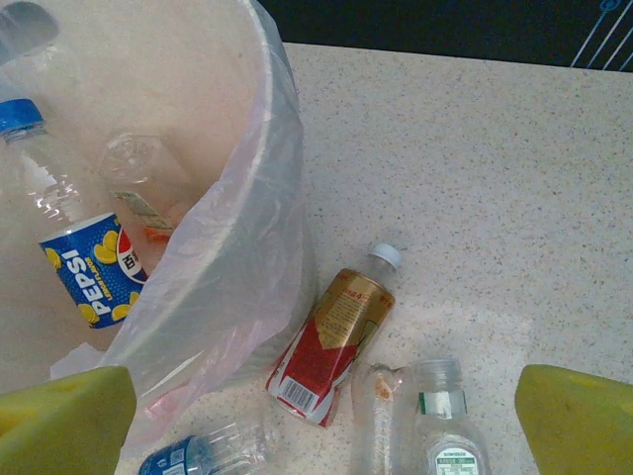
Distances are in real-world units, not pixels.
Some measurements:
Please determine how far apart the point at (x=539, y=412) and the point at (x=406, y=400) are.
11.9 in
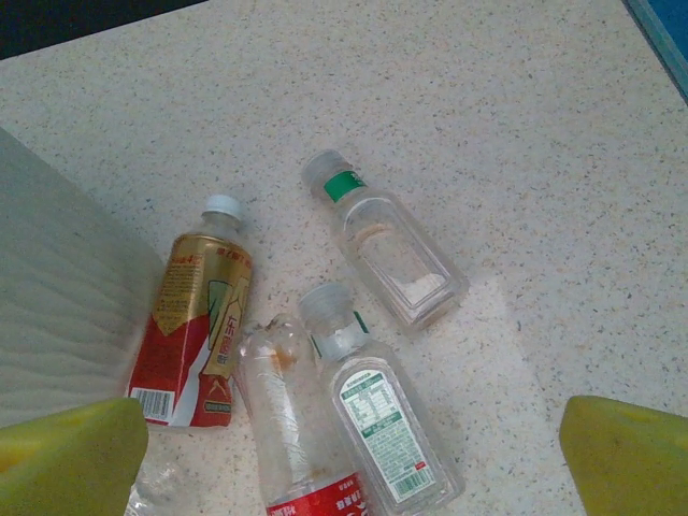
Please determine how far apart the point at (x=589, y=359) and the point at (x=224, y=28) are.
19.4 in
